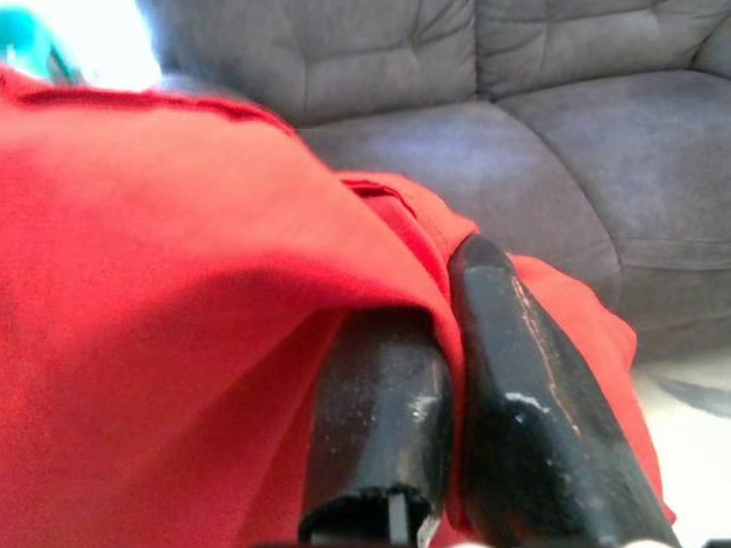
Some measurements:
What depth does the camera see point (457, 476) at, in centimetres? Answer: 6.2 centimetres
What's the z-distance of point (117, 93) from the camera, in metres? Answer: 0.091 metres
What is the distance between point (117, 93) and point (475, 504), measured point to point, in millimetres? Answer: 94 millimetres
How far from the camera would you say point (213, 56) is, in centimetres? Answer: 89.8 centimetres
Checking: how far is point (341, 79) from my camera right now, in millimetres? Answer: 936 millimetres
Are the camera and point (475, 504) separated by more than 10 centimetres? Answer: No
